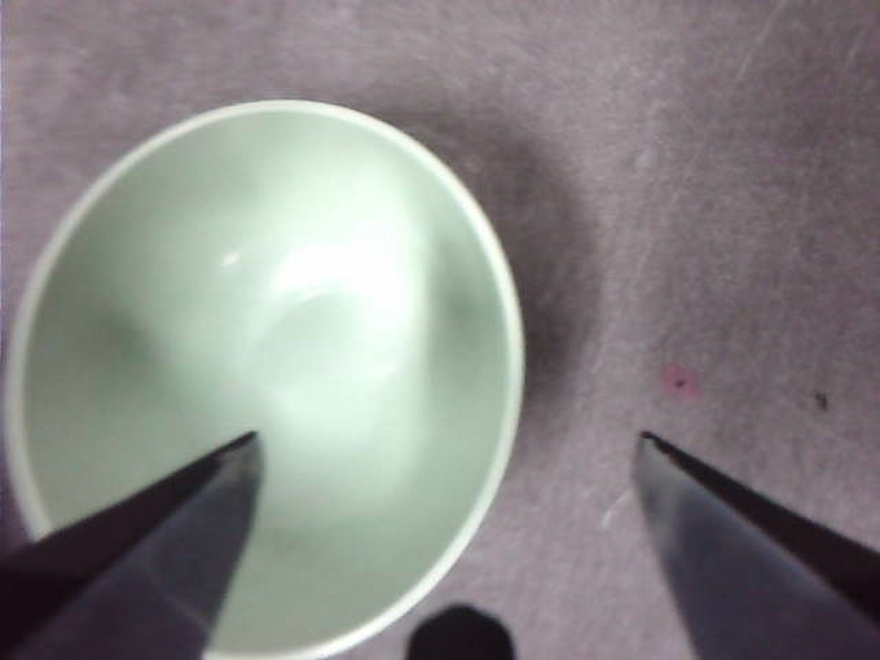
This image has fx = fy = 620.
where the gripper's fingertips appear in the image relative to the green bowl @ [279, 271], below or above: below
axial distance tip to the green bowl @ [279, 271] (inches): 3
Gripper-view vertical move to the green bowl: up
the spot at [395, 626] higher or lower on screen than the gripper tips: lower
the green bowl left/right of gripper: left
